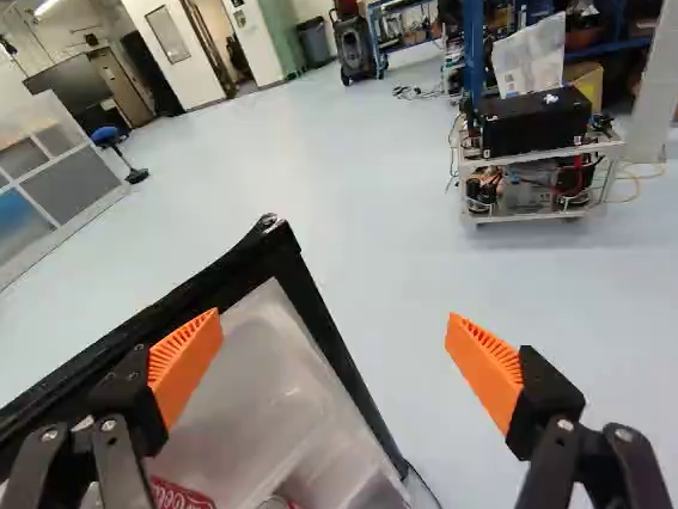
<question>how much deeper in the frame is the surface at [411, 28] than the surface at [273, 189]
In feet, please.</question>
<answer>5</answer>
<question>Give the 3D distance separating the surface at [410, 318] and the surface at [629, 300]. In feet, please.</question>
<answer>2</answer>
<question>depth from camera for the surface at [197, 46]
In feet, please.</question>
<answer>20</answer>
